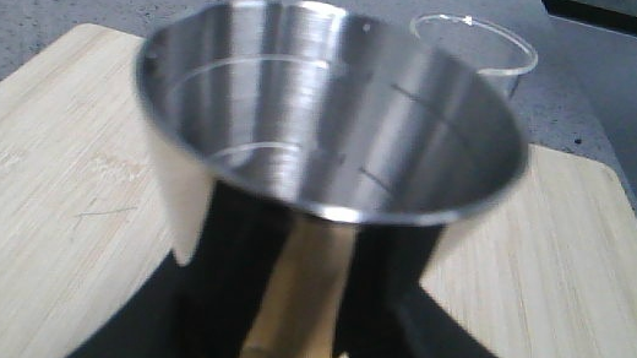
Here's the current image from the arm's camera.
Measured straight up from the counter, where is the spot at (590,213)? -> 0.8 inches
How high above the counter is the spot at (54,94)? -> 0.7 inches
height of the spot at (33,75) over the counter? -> 0.7 inches
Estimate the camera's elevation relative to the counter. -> 6.6 inches
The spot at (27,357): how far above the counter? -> 0.7 inches
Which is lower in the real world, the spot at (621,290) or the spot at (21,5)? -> the spot at (21,5)
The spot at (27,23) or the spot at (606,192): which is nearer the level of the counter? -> the spot at (27,23)
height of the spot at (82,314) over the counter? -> 0.7 inches
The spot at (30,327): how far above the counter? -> 0.7 inches
